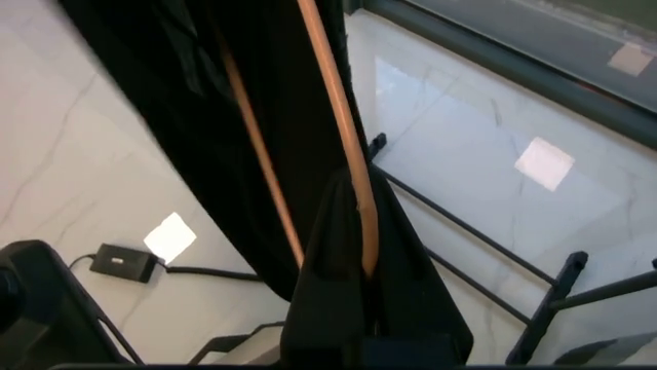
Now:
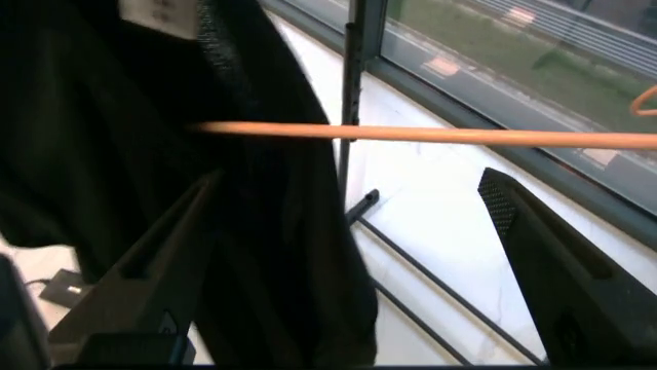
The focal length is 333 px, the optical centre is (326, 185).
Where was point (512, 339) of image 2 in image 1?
[527, 263]
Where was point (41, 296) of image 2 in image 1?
[92, 269]
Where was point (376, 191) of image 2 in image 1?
[382, 135]
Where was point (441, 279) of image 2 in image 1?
[454, 213]
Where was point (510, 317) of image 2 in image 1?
[524, 245]
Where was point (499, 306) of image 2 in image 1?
[512, 233]
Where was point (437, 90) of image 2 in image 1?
[440, 19]
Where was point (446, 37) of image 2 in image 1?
out of view
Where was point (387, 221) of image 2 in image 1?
[399, 164]
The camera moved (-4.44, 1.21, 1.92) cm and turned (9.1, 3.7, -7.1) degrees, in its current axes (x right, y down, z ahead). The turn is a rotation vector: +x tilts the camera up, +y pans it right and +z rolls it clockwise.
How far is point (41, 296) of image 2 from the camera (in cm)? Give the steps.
Match in image 1: (92, 269)
Lens distortion: small
Corrected for the turn = (92, 269) rotated by (-9.1, -3.7, 7.1) degrees = (32, 299)
Shift in x = 32 - 41 = -9 px, too small to triangulate
Estimated depth ≈ 104.5 cm
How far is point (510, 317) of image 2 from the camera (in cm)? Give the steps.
Match in image 1: (524, 245)
Lens distortion: small
Corrected for the turn = (524, 245) rotated by (-9.1, -3.7, 7.1) degrees = (492, 322)
Shift in x = 492 - 510 = -18 px
Pixels from centre = 492 - 326 = 166 px
Depth = (focal length * move right - pixels from centre * move ahead) / shift = (333 * (-4.44) - 166 * 1.92) / (-18) = (-1478.52 - 318.72) / (-18) = -1797.24 / (-18) = 99.8 cm
